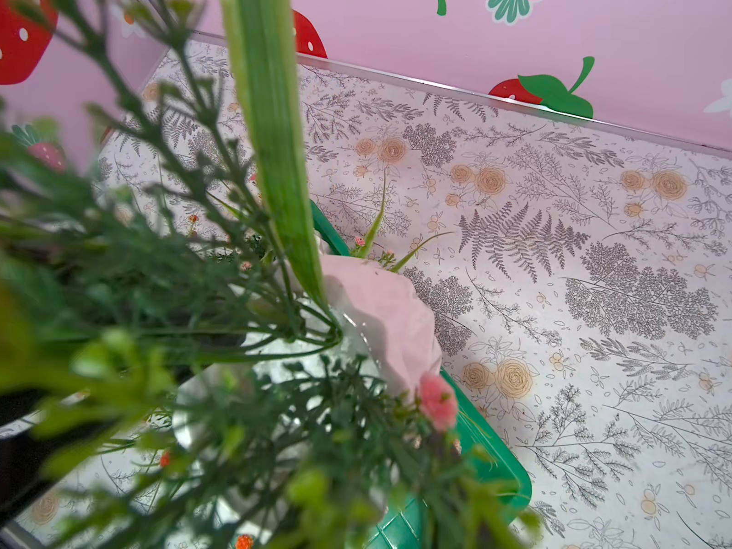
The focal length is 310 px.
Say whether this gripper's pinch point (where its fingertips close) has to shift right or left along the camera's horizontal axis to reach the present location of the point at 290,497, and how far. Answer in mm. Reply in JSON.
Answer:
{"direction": "left", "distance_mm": 22}

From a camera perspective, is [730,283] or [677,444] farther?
[730,283]

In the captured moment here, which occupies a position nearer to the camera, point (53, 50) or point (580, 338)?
point (580, 338)

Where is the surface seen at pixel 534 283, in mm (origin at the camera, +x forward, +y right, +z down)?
(363, 206, 10)

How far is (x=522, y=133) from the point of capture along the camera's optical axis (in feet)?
1.392

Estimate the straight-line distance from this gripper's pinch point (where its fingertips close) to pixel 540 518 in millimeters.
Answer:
317

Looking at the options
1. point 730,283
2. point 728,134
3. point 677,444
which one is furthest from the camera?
point 728,134

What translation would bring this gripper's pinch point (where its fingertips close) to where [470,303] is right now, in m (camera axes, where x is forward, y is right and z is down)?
(0.275, 0.123, -0.016)

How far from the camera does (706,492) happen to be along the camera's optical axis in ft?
0.921

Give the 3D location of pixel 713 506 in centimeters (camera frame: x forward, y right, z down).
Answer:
(27.7, 33.3, 20.7)

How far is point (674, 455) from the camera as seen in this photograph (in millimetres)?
293

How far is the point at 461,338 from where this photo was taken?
1.188 feet

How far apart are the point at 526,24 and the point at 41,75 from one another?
0.723m

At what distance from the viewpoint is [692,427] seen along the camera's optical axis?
11.64 inches

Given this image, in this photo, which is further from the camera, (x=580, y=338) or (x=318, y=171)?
(x=318, y=171)

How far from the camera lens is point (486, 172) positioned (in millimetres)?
416

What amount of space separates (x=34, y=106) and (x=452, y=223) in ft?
2.203

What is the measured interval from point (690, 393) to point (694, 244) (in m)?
0.161

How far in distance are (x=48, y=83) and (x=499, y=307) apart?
0.754m

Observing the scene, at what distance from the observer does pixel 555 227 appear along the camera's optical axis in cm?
37.7

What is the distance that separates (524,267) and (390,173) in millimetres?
218

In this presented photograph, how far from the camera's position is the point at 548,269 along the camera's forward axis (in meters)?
0.364

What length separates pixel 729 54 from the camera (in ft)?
1.015

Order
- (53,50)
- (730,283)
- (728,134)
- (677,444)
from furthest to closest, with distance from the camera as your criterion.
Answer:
1. (53,50)
2. (728,134)
3. (730,283)
4. (677,444)

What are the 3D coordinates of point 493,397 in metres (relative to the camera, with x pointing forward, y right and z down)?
(0.338, 0.144, 0.128)

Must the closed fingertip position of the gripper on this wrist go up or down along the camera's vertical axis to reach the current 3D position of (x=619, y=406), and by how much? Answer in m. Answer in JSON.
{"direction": "down", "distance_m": 0.081}

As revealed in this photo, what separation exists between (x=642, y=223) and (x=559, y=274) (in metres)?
0.121
